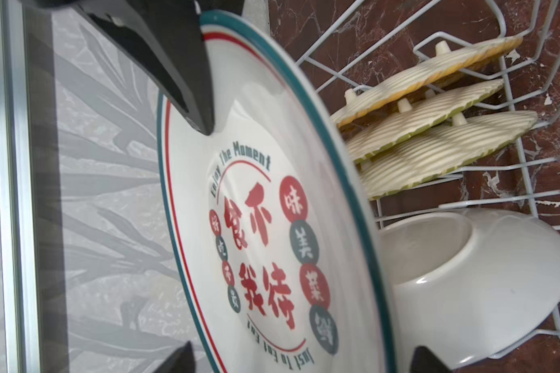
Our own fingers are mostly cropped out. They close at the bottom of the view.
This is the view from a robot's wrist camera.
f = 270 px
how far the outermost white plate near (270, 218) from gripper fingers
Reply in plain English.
55 millimeters.
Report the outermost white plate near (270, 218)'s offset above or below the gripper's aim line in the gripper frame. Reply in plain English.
Move 28 millimeters up.
